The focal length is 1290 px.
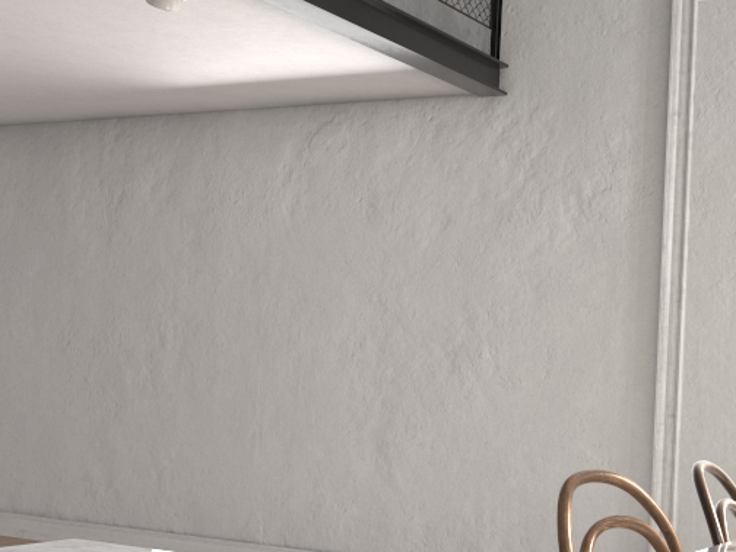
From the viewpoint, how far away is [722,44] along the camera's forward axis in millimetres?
5725

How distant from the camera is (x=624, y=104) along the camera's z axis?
19.6ft

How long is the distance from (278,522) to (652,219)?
2.56 meters

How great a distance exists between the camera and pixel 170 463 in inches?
287

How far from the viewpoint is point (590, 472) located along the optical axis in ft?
7.60

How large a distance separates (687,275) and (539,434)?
1.03 m

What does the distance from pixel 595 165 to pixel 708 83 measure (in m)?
0.65

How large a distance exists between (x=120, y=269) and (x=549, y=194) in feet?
8.94

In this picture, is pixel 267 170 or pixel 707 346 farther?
pixel 267 170

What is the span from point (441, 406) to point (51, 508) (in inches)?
106

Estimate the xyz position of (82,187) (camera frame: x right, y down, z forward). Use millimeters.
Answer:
(-1654, -511, 7827)

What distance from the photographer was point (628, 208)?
19.4 feet

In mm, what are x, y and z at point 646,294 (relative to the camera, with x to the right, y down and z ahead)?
(1267, 81, 5816)

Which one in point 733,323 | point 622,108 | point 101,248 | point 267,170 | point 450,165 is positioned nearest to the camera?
point 733,323

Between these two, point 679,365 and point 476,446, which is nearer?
point 679,365

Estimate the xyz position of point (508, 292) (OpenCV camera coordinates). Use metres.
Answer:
(0.68, 0.08, 6.21)

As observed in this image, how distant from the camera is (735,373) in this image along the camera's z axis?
5.55 metres

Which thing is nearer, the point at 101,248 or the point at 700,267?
the point at 700,267

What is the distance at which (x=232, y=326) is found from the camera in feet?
23.4

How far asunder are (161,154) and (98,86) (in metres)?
0.75

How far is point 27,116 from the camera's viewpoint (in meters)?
7.82

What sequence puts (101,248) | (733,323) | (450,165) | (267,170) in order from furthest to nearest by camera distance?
1. (101,248)
2. (267,170)
3. (450,165)
4. (733,323)

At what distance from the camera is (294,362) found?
271 inches
